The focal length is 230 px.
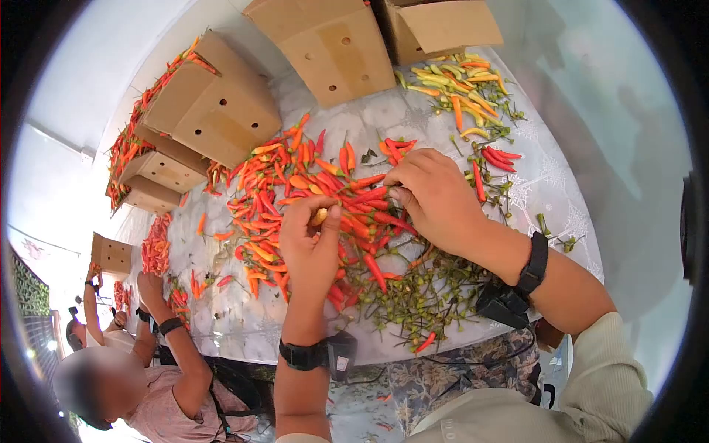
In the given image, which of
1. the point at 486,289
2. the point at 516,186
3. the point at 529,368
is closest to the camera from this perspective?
the point at 486,289

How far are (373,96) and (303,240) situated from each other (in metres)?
0.30

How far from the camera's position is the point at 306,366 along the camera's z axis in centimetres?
24.2

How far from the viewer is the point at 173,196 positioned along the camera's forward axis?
545 mm

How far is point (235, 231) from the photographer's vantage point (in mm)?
401

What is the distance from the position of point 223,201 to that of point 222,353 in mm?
331

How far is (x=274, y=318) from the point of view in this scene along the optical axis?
12.96 inches

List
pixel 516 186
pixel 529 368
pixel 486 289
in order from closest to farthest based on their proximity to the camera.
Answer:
pixel 486 289
pixel 516 186
pixel 529 368

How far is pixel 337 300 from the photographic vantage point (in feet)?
0.98

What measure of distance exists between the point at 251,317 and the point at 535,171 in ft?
1.68

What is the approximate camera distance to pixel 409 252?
0.29 m

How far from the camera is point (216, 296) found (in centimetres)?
38.5

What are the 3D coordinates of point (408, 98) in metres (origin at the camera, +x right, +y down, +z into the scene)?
(0.095, -0.227, 0.342)

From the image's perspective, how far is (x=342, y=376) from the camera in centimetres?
90.4

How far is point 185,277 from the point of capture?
0.45m

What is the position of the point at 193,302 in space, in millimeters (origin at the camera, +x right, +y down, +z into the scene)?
(-375, 173, 412)

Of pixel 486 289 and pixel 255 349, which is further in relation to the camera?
pixel 255 349

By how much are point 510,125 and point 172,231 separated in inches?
33.42

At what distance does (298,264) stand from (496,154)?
11.82 inches

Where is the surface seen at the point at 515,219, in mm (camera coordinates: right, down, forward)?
(213, -11, 245)

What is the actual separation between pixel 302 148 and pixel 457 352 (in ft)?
1.70

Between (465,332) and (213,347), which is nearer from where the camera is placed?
(465,332)
